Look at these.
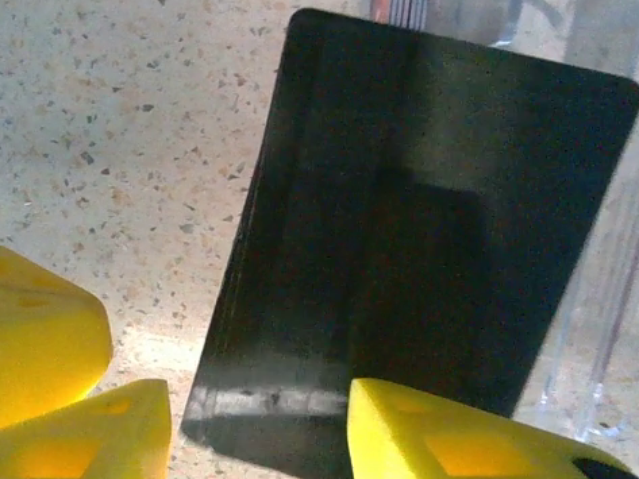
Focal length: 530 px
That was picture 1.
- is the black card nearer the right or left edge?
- right
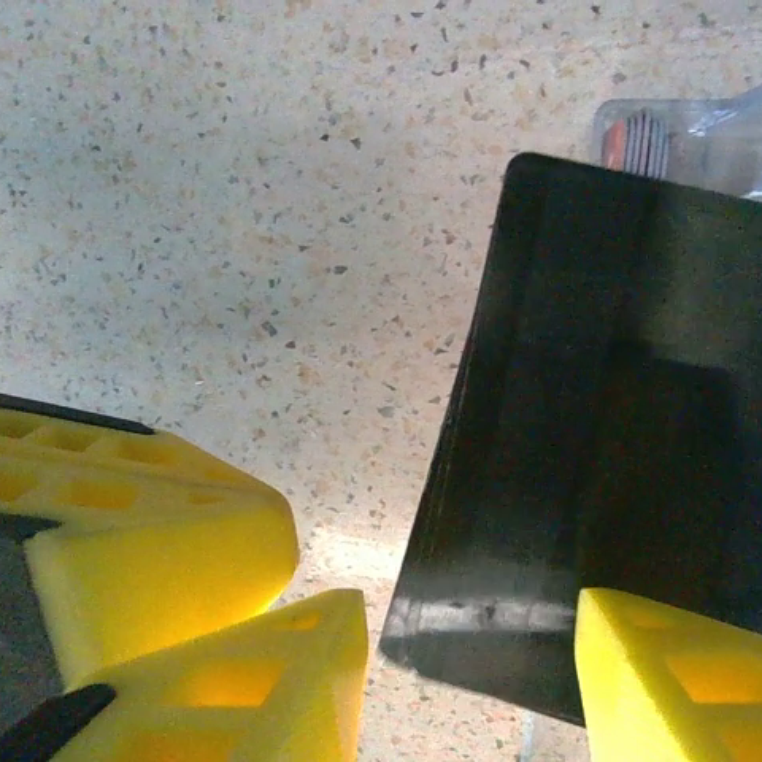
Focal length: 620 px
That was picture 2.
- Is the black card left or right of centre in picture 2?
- right
